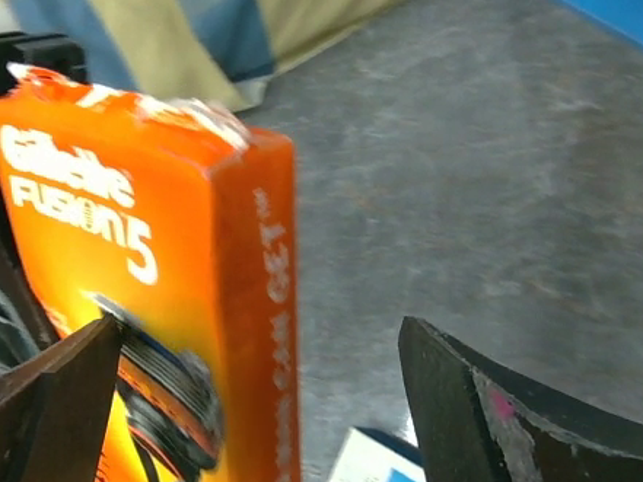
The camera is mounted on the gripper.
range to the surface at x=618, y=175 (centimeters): 43
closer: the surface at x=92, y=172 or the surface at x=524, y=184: surface at x=92, y=172
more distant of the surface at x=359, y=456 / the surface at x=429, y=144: surface at x=429, y=144
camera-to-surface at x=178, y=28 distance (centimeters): 55
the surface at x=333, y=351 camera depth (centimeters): 49
